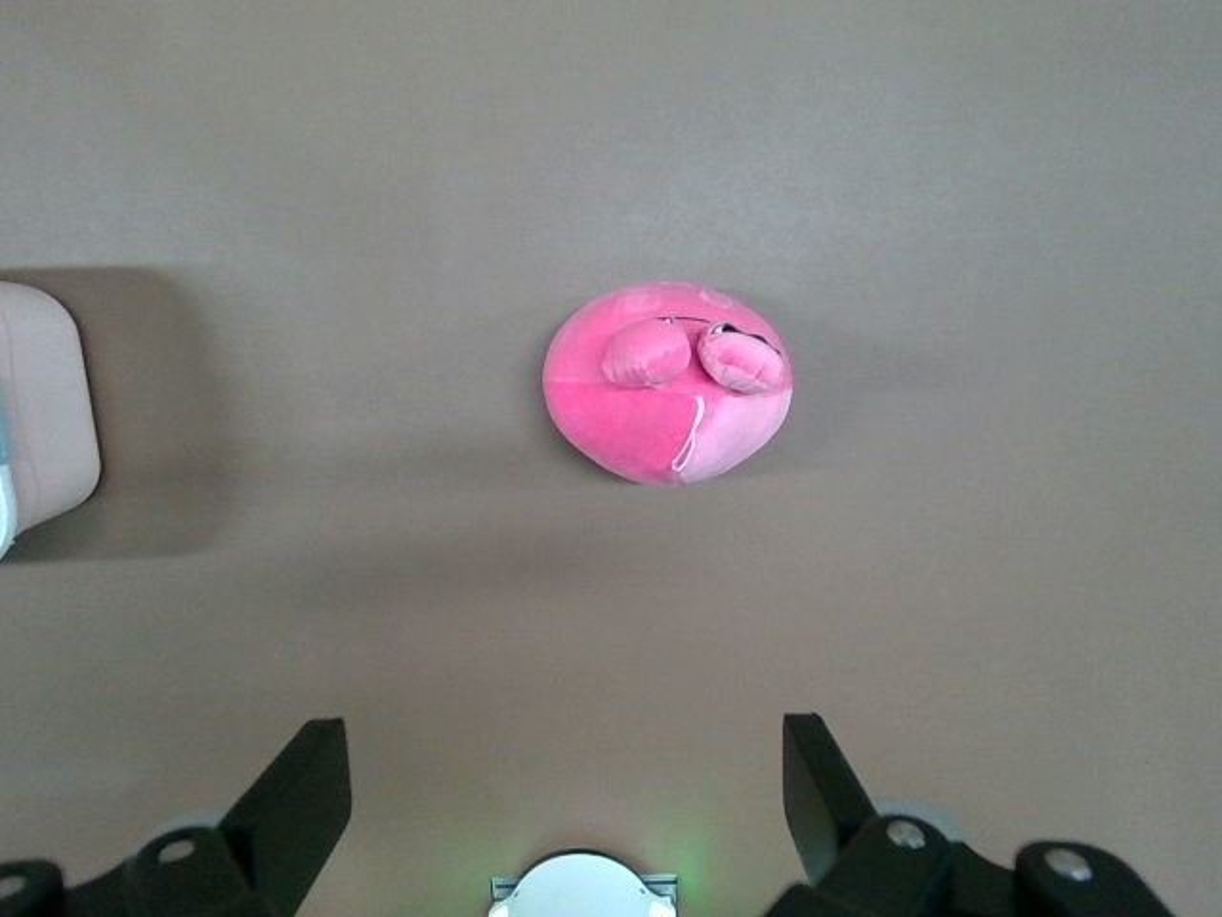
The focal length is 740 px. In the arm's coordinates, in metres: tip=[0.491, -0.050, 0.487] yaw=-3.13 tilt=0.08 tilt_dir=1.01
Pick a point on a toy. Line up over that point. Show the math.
Toy: at (669, 381)
Where the gripper would land: (616, 448)
Gap right in the picture ~ 0.037 m
Gap up in the picture ~ 0.053 m
Picture right, in the arm's axes = (cos(yaw), sin(yaw)) = (cos(-3.13), sin(-3.13)) = (-1.000, -0.012)
Picture up, in the arm's axes = (-sin(yaw), cos(yaw)) = (0.012, -1.000)
Move = gap right * picture right + gap up * picture up = 0.037 * (-1.000, -0.012) + 0.053 * (0.012, -1.000) = (-0.036, -0.053) m
Target = tip + move = (0.491, -0.050) + (-0.036, -0.053) = (0.455, -0.103) m
Distance to move = sqrt((-0.036)**2 + (-0.053)**2) = 0.064 m
Lined up before the move (within 0.02 m)? 0.064 >= 0.02, so no
